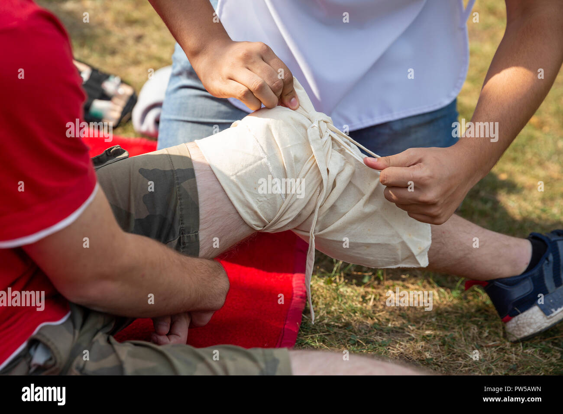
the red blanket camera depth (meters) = 1.3
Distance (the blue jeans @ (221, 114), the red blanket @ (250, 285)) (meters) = 0.3
